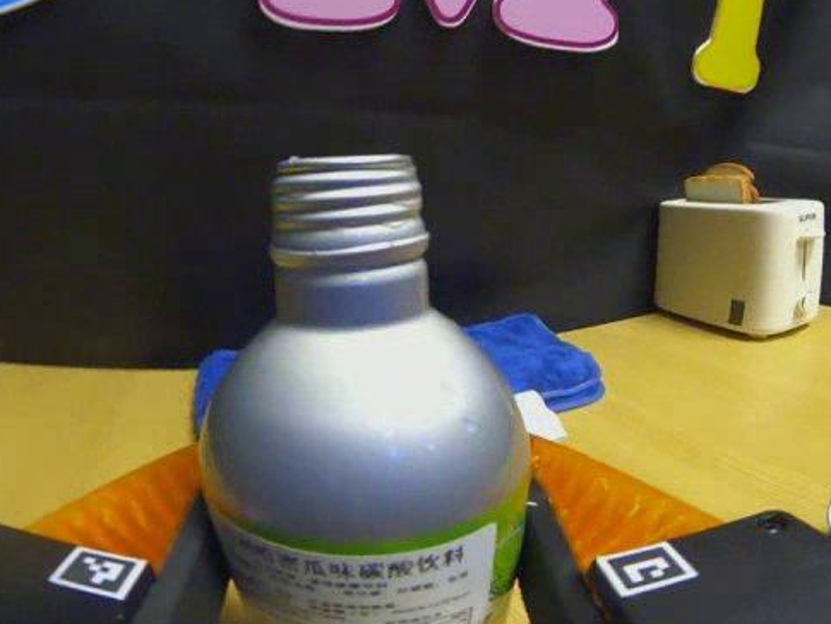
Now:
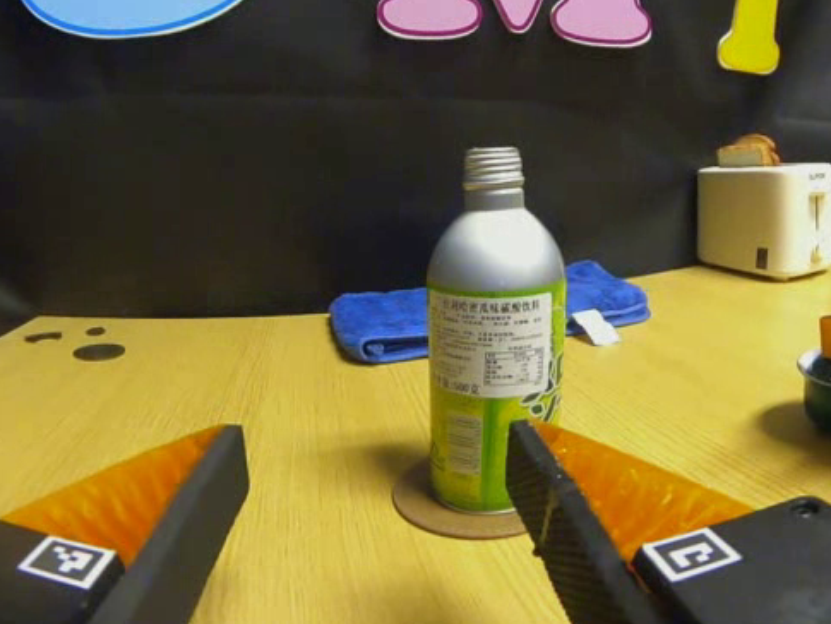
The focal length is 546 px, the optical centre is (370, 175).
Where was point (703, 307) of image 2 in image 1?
[665, 377]
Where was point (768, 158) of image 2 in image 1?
[747, 193]
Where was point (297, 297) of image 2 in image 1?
[164, 347]
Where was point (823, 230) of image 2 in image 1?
[809, 280]
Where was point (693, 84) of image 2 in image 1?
[660, 101]
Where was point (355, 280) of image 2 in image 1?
[225, 336]
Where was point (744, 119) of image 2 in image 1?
[715, 143]
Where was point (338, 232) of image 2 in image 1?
[200, 277]
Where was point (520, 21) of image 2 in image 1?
[451, 11]
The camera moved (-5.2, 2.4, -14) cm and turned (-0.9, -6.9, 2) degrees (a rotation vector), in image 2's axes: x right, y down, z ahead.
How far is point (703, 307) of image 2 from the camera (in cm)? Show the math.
Match in image 1: (665, 377)
Lens distortion: too large to triangulate
Depth by eye ≈ 51.9 cm
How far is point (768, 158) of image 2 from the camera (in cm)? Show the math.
Match in image 1: (747, 193)
Lens distortion: too large to triangulate
Depth by eye ≈ 61.3 cm
